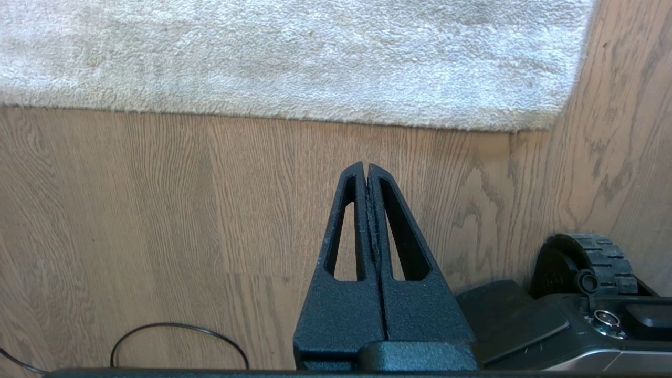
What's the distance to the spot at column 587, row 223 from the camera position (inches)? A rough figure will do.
21 inches
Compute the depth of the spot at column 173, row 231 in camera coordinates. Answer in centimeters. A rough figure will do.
57 centimeters
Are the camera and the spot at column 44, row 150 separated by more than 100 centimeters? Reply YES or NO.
NO
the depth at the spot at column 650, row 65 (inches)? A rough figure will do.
17 inches
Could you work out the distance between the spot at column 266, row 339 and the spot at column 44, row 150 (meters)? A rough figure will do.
0.49 meters
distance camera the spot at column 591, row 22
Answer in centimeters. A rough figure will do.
41 centimeters
